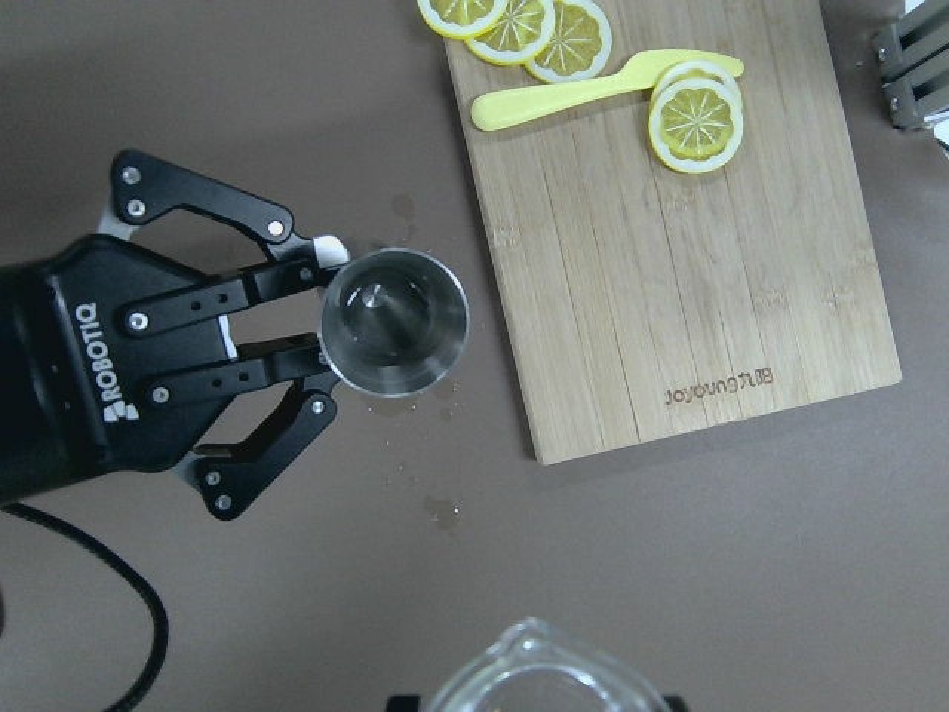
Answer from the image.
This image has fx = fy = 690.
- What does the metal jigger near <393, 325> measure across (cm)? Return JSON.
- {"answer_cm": 4.6}
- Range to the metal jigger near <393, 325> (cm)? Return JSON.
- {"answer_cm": 23.6}
